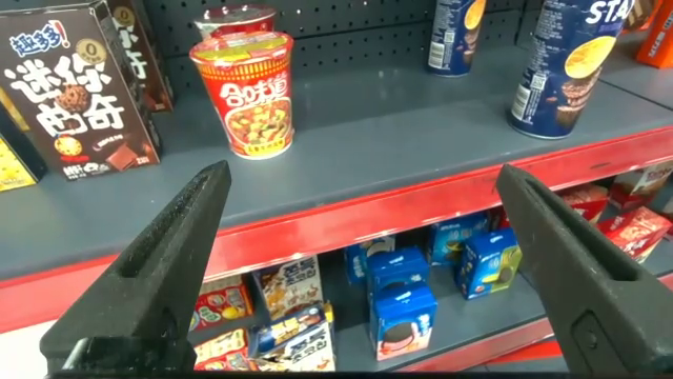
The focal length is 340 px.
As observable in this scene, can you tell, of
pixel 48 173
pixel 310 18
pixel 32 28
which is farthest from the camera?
pixel 310 18

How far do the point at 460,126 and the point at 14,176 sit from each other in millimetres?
463

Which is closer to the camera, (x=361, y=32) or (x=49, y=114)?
(x=49, y=114)

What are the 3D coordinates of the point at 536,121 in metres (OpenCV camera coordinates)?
(0.213, -0.077, 0.367)

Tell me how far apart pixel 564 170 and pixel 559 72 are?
10.2cm

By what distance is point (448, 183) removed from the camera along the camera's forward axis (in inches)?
13.08

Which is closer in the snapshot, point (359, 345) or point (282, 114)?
point (282, 114)

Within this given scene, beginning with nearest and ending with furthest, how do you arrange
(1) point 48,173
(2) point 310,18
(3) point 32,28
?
(3) point 32,28 < (1) point 48,173 < (2) point 310,18

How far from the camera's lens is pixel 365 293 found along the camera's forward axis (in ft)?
2.294

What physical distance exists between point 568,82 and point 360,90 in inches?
9.79

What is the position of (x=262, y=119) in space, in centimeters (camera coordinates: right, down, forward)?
(-7.2, -7.1, 32.8)

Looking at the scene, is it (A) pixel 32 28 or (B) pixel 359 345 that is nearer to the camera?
(A) pixel 32 28

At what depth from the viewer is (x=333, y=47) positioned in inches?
20.50

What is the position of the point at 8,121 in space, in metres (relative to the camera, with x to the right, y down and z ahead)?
(-0.294, -0.064, 0.304)

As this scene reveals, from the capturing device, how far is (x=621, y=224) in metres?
0.650

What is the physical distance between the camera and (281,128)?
0.349 m

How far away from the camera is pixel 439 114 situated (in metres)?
0.424

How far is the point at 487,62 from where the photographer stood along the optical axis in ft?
1.804

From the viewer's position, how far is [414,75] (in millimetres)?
519

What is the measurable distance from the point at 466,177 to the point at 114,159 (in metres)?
0.349

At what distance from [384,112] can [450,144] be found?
0.327 feet

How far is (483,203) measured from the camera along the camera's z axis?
350 mm

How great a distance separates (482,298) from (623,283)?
663 millimetres
